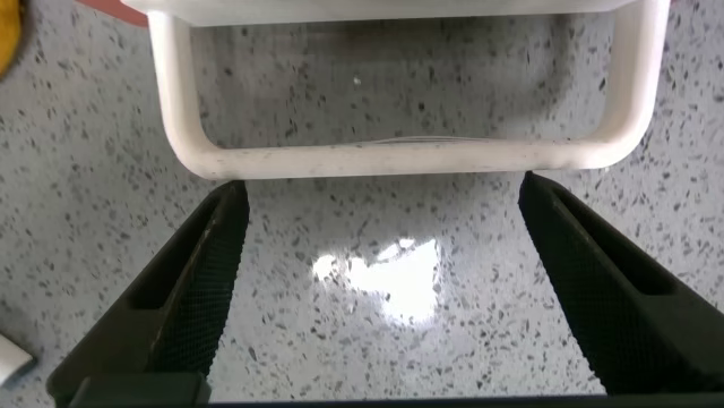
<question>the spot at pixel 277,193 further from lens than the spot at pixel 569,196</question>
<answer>Yes.</answer>
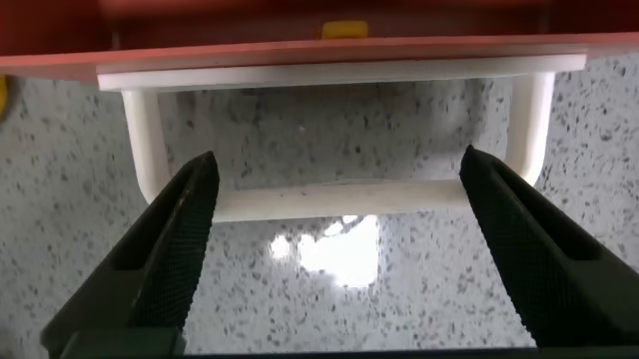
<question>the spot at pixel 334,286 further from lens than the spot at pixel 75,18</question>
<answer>Yes.</answer>
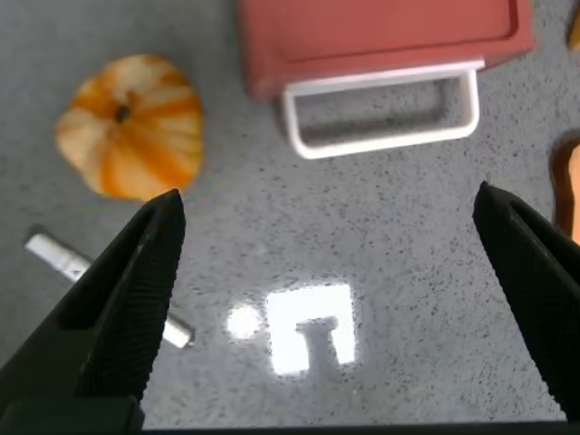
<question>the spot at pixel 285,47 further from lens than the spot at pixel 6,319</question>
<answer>No.</answer>
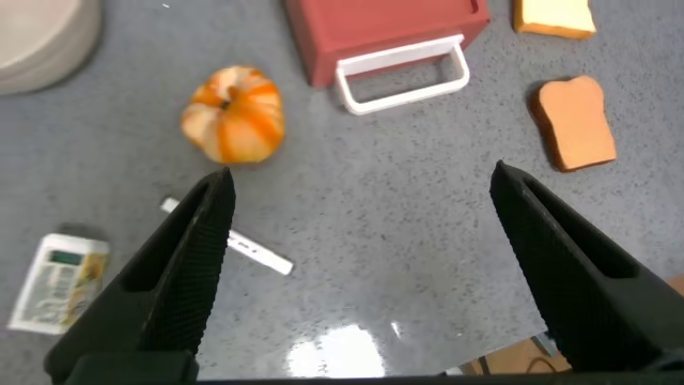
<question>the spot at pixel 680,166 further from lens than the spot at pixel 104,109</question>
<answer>Yes.</answer>
